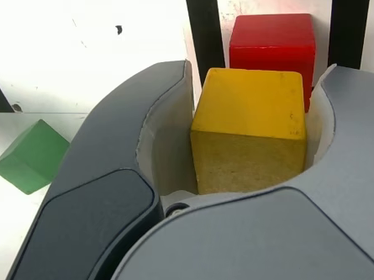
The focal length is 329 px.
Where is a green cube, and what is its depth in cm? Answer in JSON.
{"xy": [31, 156], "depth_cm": 25.9}
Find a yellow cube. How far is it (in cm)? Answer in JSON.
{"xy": [249, 128], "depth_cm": 10.8}
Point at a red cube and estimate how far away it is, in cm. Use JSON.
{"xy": [271, 42], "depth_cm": 15.6}
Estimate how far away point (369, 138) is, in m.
0.072
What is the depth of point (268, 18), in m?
0.181
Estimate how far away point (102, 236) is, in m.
0.062
